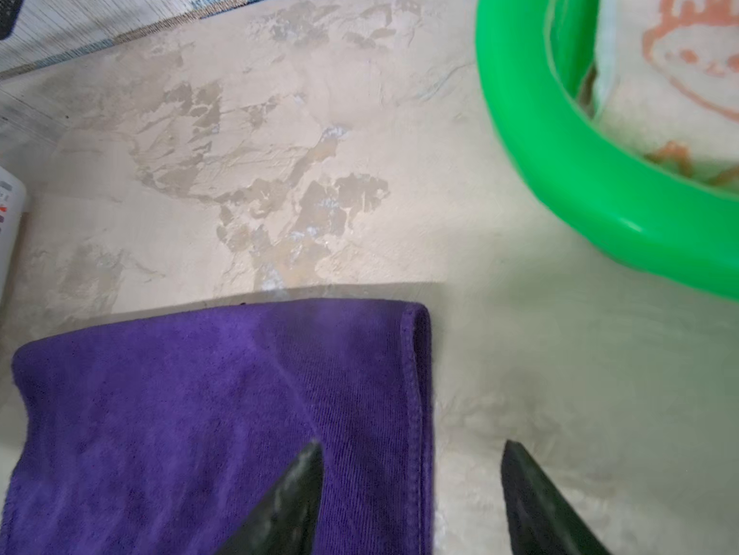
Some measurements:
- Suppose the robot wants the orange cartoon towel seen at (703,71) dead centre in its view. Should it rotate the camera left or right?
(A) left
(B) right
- (B)
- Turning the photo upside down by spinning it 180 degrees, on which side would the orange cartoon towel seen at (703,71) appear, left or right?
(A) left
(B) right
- (A)
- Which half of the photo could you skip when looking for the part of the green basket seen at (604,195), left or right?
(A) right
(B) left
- (B)
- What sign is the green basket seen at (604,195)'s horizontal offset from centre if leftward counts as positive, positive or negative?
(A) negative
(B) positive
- (A)
